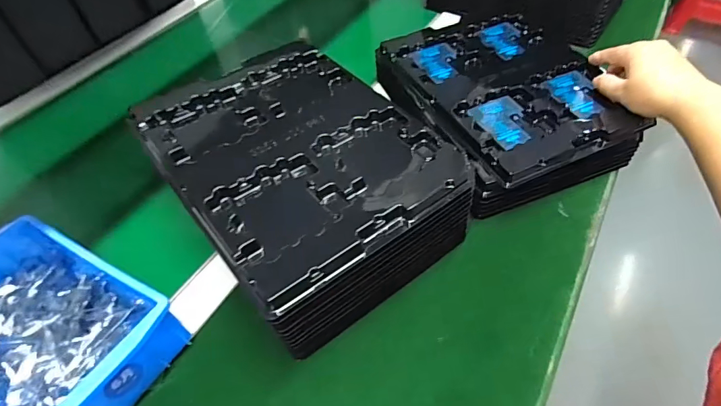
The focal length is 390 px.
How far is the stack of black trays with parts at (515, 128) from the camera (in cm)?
48.0
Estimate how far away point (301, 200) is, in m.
0.341
